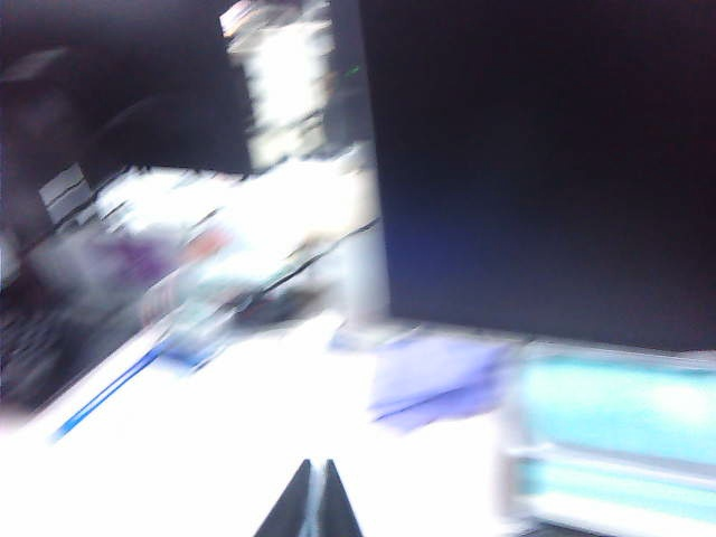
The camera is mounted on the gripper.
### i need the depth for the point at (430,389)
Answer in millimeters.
Somewhere near 564 millimeters.

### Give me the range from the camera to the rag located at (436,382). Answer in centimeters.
Maybe 56.7 centimeters.

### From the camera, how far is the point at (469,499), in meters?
0.487 meters, roughly.

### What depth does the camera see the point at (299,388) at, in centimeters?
Looks like 63.0 centimeters.

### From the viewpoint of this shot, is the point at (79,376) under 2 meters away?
Yes

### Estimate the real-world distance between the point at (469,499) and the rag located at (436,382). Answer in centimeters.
Roughly 12.4 centimeters in a straight line.

